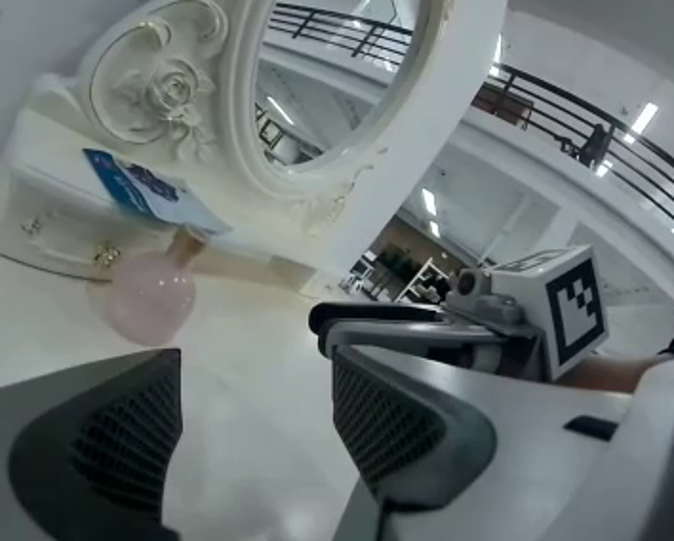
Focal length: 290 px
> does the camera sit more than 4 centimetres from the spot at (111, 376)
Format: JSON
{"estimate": true}
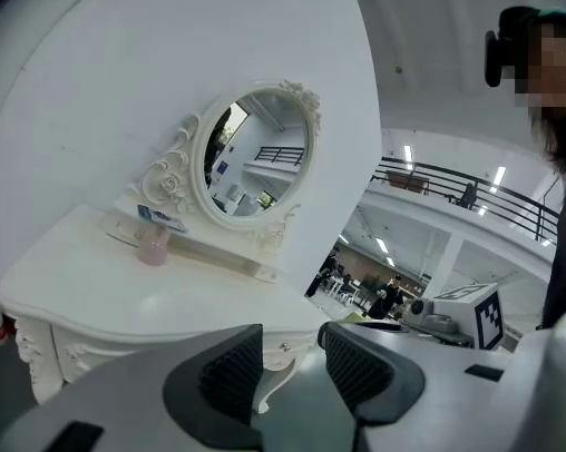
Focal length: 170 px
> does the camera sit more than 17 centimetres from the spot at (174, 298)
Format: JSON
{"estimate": true}
